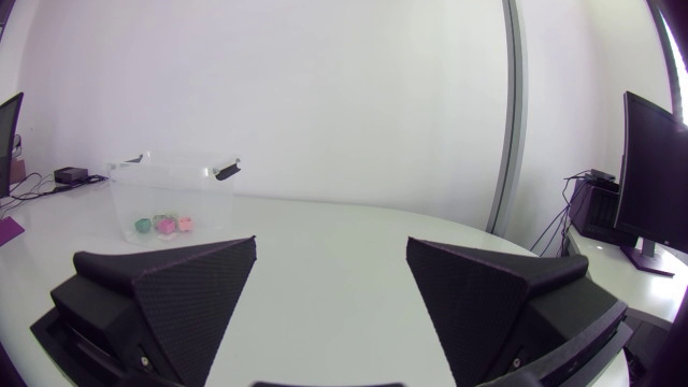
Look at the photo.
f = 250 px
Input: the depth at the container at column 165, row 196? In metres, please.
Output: Its depth is about 0.348 metres.
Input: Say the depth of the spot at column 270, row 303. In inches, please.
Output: Depth: 12.4 inches.
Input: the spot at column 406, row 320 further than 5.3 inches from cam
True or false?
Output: true
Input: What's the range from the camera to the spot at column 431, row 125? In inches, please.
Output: 30.9 inches.
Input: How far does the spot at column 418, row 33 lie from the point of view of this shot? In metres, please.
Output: The spot at column 418, row 33 sits about 0.707 metres away.
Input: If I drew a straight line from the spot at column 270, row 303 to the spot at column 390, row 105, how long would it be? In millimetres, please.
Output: That's roughly 679 millimetres.
